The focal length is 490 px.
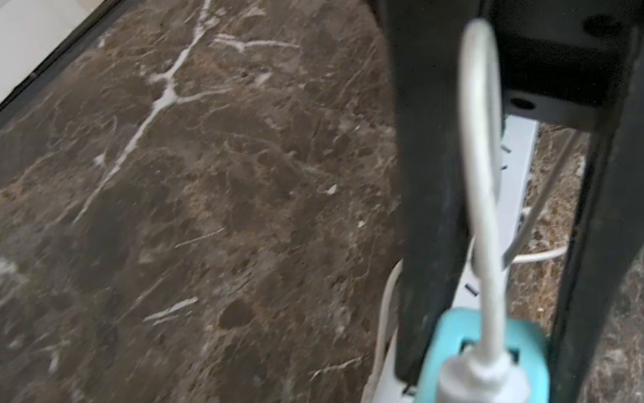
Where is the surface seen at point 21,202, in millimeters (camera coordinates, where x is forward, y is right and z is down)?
(359, -173, 2)

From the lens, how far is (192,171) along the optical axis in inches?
13.50

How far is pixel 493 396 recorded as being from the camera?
0.229 ft

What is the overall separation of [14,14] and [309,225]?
1.081 ft

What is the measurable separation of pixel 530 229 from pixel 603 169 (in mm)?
186

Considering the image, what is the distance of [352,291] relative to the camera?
263 millimetres

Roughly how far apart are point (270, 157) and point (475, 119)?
26.8 cm

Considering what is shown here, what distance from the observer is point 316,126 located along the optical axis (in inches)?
13.46

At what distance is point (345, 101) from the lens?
35.0cm

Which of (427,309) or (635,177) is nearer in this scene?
(635,177)

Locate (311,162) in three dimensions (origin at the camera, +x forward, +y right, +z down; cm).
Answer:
(32.3, -0.3, -2.3)

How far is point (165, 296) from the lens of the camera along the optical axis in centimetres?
29.2

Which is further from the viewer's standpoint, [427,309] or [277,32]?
[277,32]

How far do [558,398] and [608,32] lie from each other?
69 mm

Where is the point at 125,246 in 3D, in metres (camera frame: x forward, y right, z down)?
(0.318, -0.105, 0.025)

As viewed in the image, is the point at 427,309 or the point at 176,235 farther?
the point at 176,235

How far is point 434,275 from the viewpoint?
0.316ft

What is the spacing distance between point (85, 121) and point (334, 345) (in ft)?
0.804

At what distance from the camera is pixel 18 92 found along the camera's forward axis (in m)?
0.463

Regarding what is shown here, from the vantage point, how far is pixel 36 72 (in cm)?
47.3

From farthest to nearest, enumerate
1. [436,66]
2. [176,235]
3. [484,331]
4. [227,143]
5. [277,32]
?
[277,32] → [227,143] → [176,235] → [436,66] → [484,331]

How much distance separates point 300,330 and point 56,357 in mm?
121

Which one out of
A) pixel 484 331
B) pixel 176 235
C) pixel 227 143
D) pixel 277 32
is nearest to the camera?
pixel 484 331
